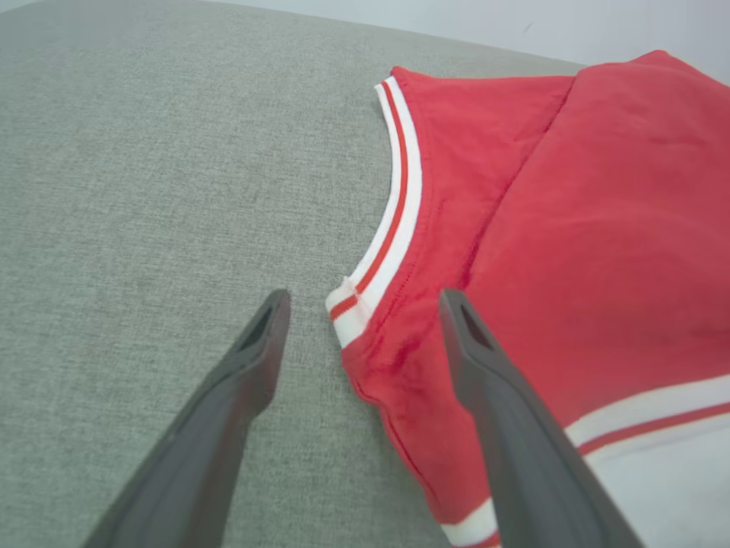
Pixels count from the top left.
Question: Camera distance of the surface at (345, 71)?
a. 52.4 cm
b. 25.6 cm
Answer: b.

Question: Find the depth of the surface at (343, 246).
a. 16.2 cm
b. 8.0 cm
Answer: a.

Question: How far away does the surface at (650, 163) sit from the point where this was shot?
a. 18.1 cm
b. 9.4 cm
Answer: a.

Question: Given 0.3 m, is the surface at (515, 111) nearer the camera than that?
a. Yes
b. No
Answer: a.

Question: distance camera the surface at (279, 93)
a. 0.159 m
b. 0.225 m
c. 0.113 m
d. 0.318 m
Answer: b.

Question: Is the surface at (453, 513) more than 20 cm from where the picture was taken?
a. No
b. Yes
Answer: a.

